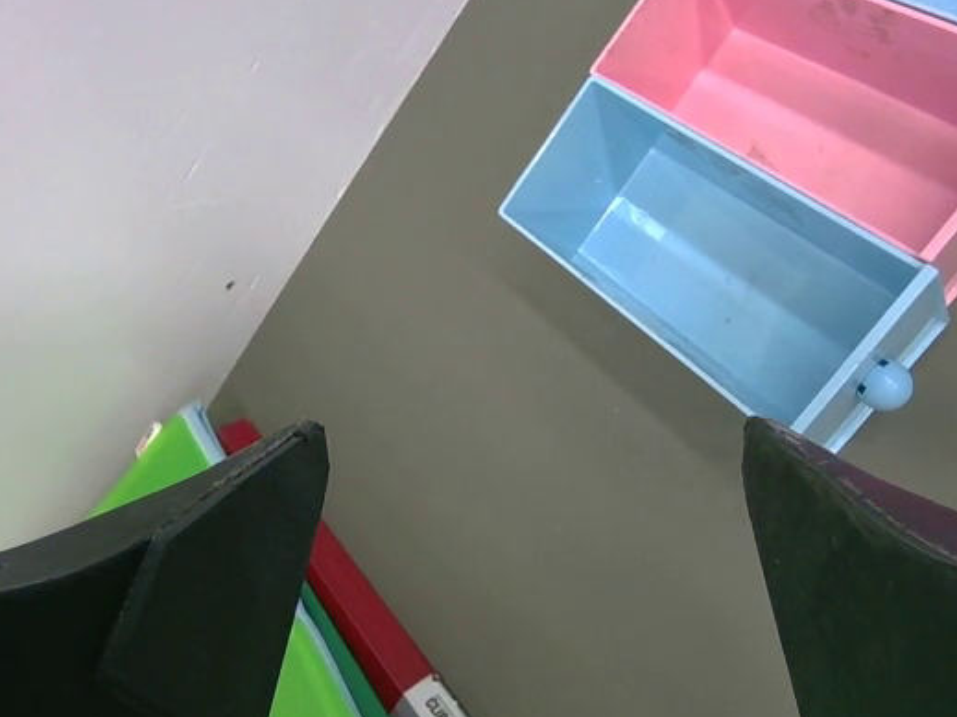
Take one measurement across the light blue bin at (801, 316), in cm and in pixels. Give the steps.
Physical span ≈ 18.2 cm
Edges: (531, 166), (908, 379)
Span in pixels = √((908 - 531)² + (379 - 166)²) = 433 px
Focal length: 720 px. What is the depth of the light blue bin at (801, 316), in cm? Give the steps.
Depth = focal length × physical span / span in pixels = 720 × 18.2 / 433 = 30.3 cm
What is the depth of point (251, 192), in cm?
45.5
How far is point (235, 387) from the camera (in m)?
0.514
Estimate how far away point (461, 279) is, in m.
0.429
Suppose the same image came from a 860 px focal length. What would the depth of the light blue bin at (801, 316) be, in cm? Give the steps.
Depth = focal length × physical span / span in pixels = 860 × 18.2 / 433 = 36.1 cm
